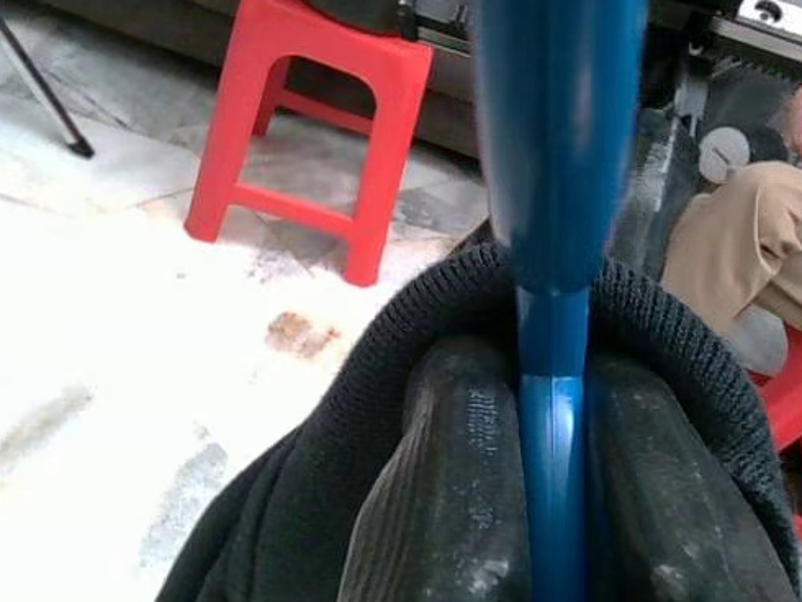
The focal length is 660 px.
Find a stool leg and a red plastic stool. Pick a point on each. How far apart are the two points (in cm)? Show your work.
Stool leg: pixel (244, 72), depth ≈ 97.0 cm
Red plastic stool: pixel (277, 28), depth ≈ 93.5 cm
Offset across the image ≈ 7.8 cm
Depth offset = 97.0 - 93.5 = 3.5 cm
Straight-line distance = sqrt(offset across the image^2 + depth offset^2) = sqrt(7.8^2 + 3.5^2) = 8.5 cm
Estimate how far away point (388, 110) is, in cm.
102.5
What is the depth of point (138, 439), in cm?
87.7
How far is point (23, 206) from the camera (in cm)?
102.0
